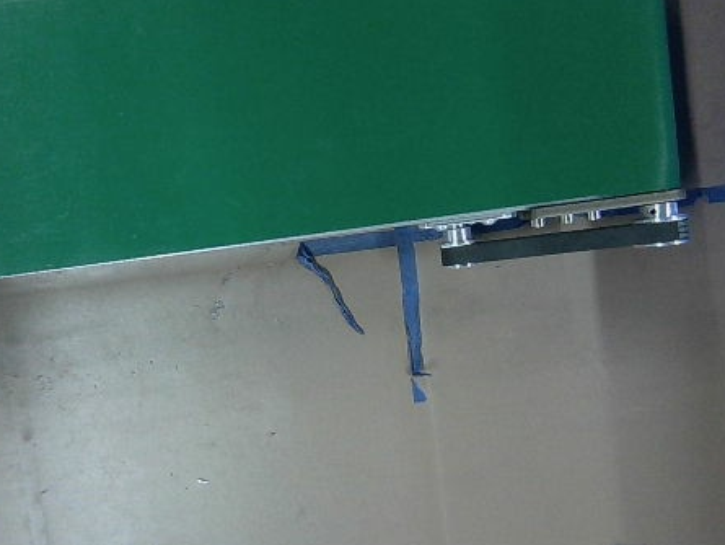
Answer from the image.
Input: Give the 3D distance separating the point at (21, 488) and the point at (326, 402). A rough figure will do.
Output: About 198 mm.
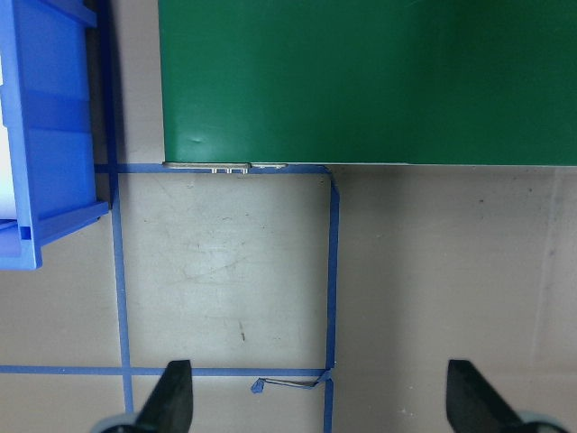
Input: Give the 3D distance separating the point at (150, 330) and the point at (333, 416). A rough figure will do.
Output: About 247 mm.
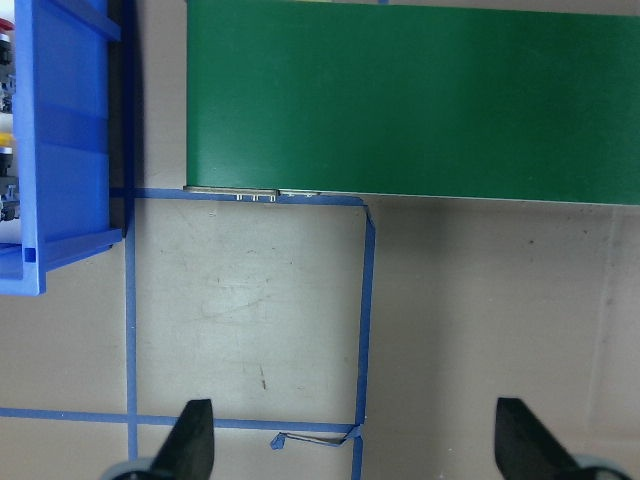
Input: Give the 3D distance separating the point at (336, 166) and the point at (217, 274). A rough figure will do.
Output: About 179 mm.
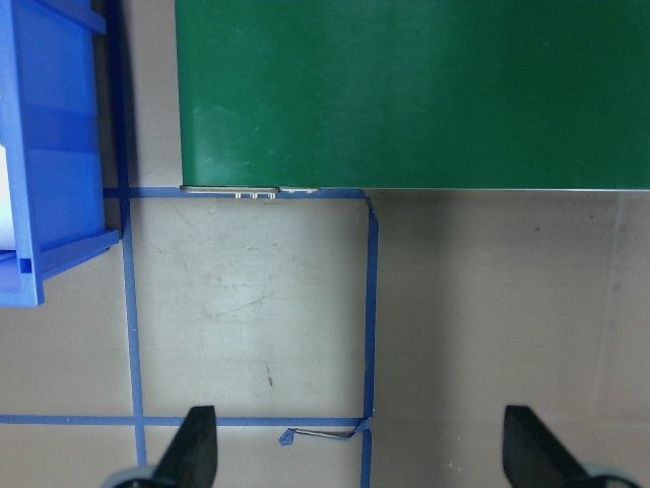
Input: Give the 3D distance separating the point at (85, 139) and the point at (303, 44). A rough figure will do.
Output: About 217 mm.
